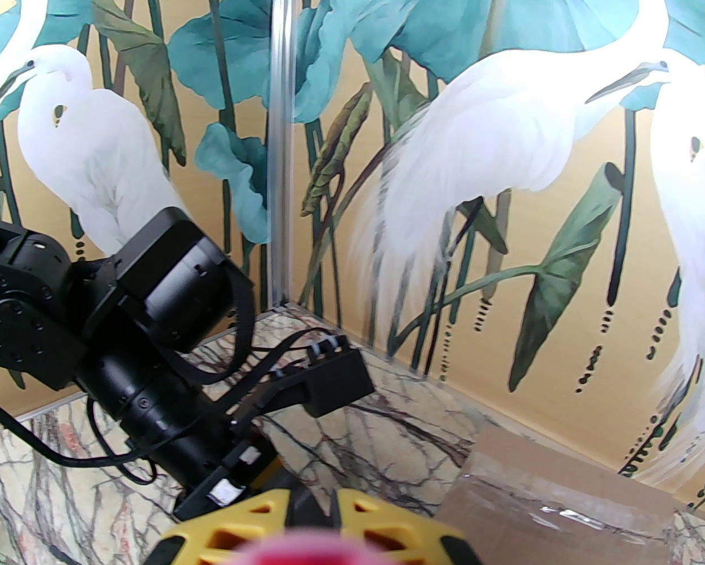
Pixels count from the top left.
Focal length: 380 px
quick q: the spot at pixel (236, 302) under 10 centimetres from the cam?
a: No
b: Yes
a

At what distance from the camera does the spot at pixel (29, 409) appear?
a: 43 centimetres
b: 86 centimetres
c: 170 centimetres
a

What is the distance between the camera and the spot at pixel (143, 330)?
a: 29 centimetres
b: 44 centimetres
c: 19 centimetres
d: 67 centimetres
c

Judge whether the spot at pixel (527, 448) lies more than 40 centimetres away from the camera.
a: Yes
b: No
b

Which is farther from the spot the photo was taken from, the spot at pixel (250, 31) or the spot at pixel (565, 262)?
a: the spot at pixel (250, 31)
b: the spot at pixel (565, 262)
a

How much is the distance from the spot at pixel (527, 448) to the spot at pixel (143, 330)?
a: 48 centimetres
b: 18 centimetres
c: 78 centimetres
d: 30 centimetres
d

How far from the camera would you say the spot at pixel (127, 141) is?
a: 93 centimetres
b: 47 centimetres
b

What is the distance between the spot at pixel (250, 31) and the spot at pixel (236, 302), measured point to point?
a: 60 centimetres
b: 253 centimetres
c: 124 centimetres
a

